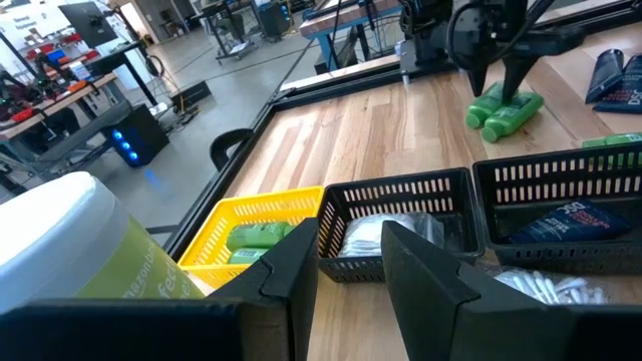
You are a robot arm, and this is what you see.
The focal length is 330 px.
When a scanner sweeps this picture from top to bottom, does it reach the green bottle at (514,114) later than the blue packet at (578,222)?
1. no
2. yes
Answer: 1
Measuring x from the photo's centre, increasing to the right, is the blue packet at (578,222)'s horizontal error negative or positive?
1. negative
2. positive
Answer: 2
